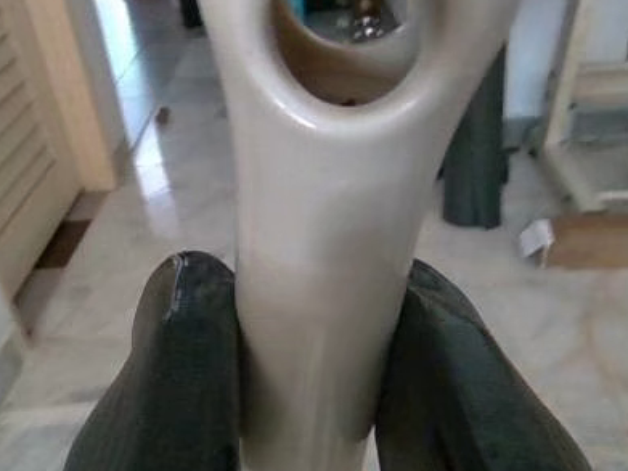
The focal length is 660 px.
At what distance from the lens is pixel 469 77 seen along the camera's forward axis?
66mm

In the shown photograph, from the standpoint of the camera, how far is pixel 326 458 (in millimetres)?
91

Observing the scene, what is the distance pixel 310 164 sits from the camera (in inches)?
2.52

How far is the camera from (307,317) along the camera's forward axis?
7.4 cm

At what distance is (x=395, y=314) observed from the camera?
81 mm

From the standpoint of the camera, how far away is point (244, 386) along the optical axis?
0.084m

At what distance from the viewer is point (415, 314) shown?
8.5 centimetres

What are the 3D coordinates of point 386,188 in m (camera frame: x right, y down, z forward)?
(0.007, -0.005, 0.067)

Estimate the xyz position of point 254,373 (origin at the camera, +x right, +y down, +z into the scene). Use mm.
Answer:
(-8, 17, 82)

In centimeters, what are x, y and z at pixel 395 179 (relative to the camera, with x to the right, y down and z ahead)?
(0.8, -0.6, 6.7)

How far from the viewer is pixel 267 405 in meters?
0.084

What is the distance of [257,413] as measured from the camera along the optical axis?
0.085 m

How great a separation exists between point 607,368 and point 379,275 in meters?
1.172
